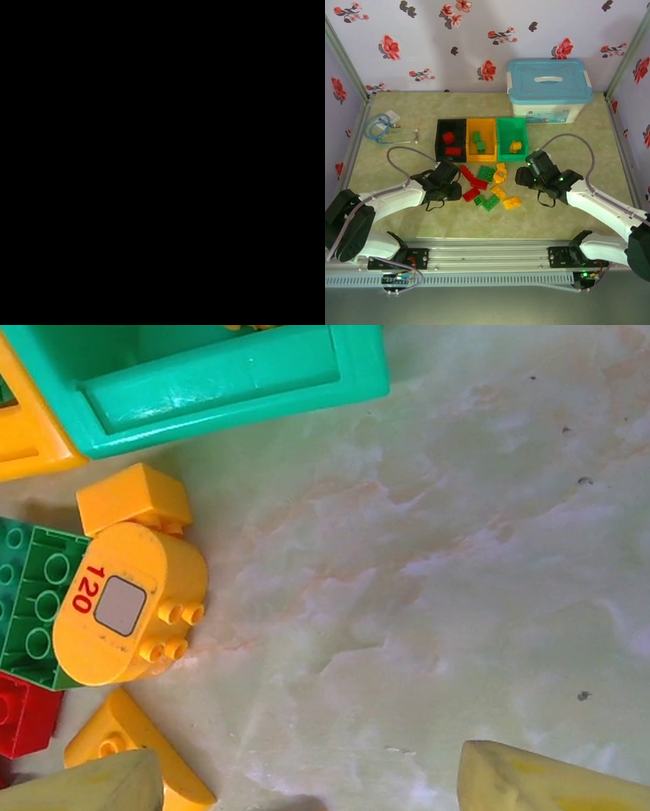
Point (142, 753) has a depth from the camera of three inches.
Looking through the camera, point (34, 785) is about three inches away.
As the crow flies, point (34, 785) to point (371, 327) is six inches.
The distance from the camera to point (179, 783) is seven inches.
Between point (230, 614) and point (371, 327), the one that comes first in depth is point (371, 327).
